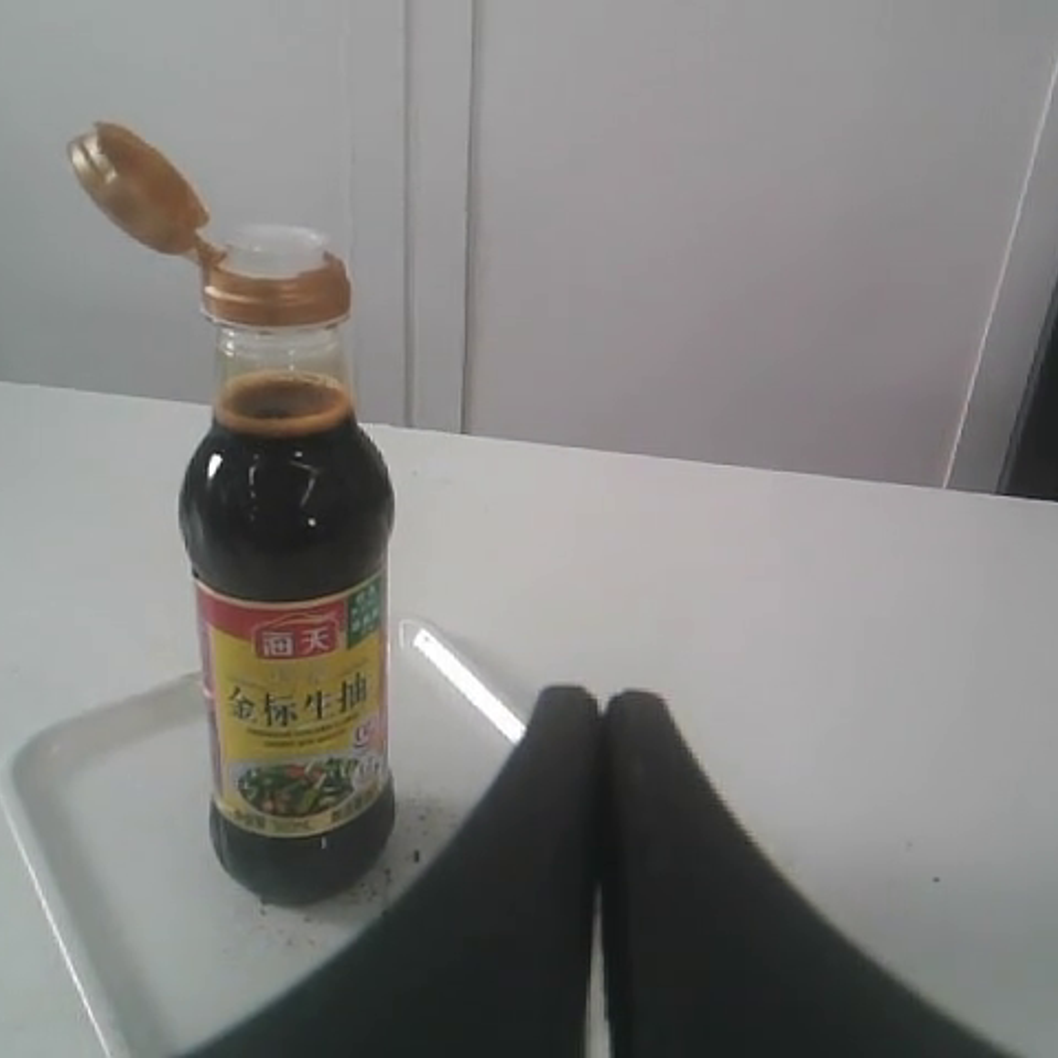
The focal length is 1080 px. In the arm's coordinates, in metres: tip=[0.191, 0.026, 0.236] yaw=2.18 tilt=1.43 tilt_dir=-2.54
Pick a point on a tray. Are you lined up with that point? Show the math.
Tray: pixel (98, 882)
Going straight down, the gripper lands: below the picture
Gap right in the picture ~ -0.176 m
Gap up in the picture ~ 0.195 m
Picture right, in the arm's axes = (cos(yaw), sin(yaw)) = (cos(2.18), sin(2.18)) = (-0.572, 0.820)
Picture up, in the arm's axes = (-sin(yaw), cos(yaw)) = (-0.820, -0.572)
Move = gap right * picture right + gap up * picture up = -0.176 * (-0.572, 0.820) + 0.195 * (-0.820, -0.572) = (-0.059, -0.256) m
New position = tip + move = (0.191, 0.026) + (-0.059, -0.256) = (0.132, -0.230) m
Distance to move = sqrt((-0.059)**2 + (-0.256)**2) = 0.263 m
Lined up (within 0.02 m)? 0.263 >= 0.02, so no
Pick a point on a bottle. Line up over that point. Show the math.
Bottle: pixel (292, 660)
Going straight down, the gripper lands: below the picture
Gap right in the picture ~ -0.093 m
Gap up in the picture ~ 0.188 m
Picture right, in the arm's axes = (cos(yaw), sin(yaw)) = (cos(2.18), sin(2.18)) = (-0.572, 0.820)
Picture up, in the arm's axes = (-sin(yaw), cos(yaw)) = (-0.820, -0.572)
Move = gap right * picture right + gap up * picture up = -0.093 * (-0.572, 0.820) + 0.188 * (-0.820, -0.572) = (-0.101, -0.184) m
New position = tip + move = (0.191, 0.026) + (-0.101, -0.184) = (0.090, -0.158) m
Distance to move = sqrt((-0.101)**2 + (-0.184)**2) = 0.210 m
Lined up before the move (within 0.02 m)? 0.210 >= 0.02, so no
